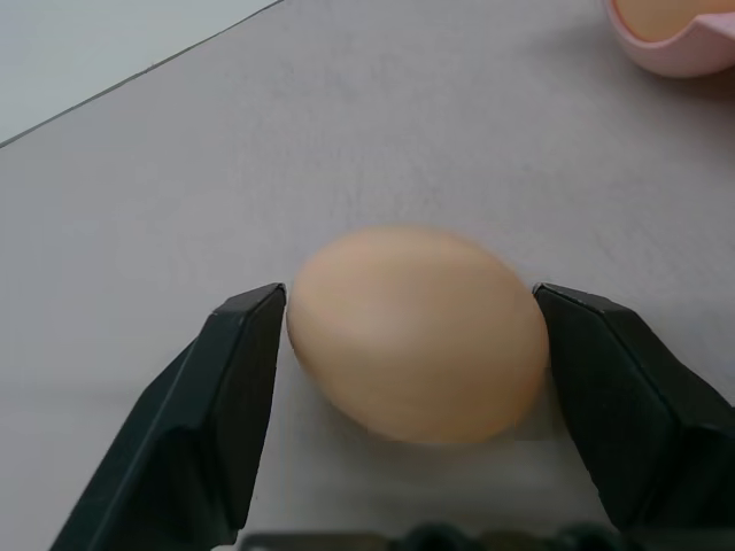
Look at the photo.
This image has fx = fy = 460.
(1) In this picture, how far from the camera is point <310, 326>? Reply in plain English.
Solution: Point <310, 326> appears at a camera distance of 84 mm.
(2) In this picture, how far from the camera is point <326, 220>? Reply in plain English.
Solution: Point <326, 220> appears at a camera distance of 128 mm.
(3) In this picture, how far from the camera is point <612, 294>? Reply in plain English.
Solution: Point <612, 294> appears at a camera distance of 99 mm.
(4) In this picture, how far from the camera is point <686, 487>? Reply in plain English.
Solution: Point <686, 487> appears at a camera distance of 61 mm.
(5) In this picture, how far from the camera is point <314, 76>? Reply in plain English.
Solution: Point <314, 76> appears at a camera distance of 160 mm.
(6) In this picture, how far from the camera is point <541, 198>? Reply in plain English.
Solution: Point <541, 198> appears at a camera distance of 116 mm.
